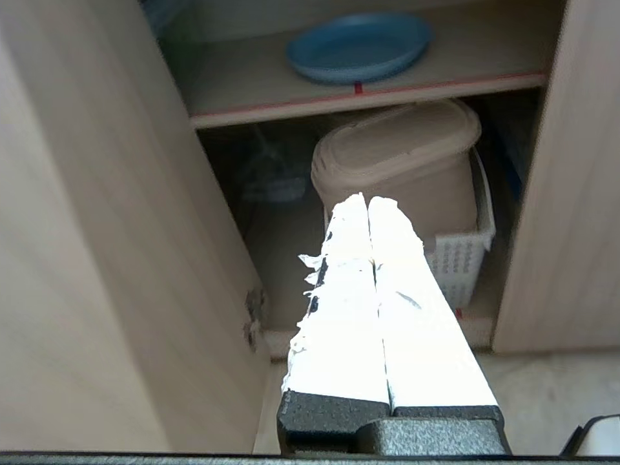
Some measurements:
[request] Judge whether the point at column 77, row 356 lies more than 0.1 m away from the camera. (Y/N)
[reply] Y
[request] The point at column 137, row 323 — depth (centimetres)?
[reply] 41.7 cm
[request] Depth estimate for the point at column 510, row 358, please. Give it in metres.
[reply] 0.738 m
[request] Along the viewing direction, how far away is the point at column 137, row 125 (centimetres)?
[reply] 42.6 cm
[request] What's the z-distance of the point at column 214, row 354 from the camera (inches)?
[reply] 22.4 in
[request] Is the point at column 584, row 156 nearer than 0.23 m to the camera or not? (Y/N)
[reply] N
